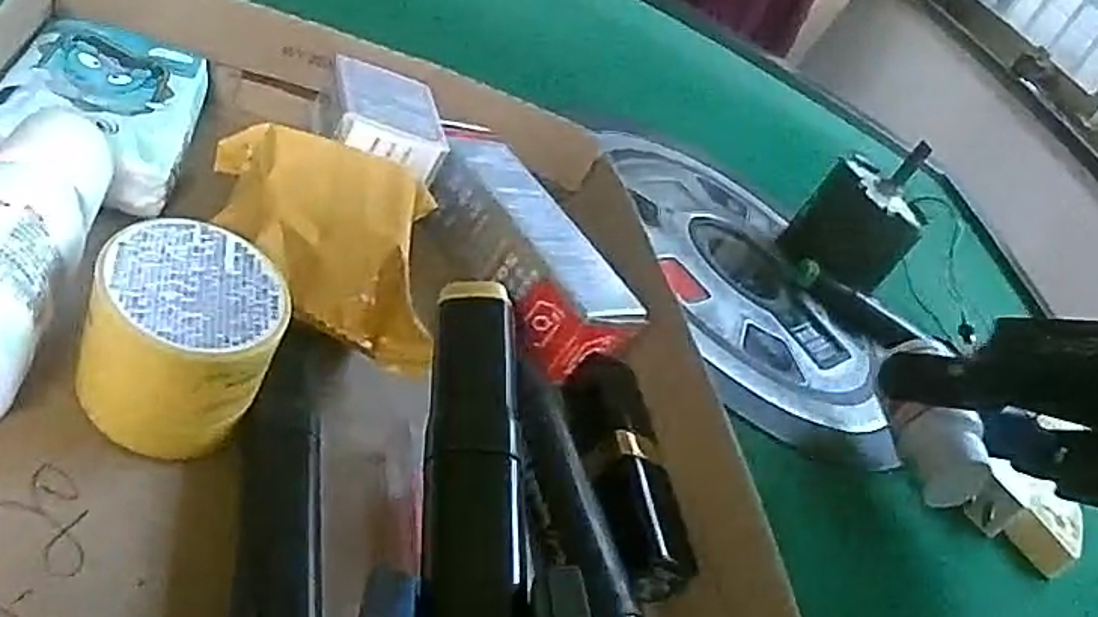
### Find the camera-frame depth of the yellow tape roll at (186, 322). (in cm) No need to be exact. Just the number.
16

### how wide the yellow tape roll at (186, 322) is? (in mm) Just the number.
35

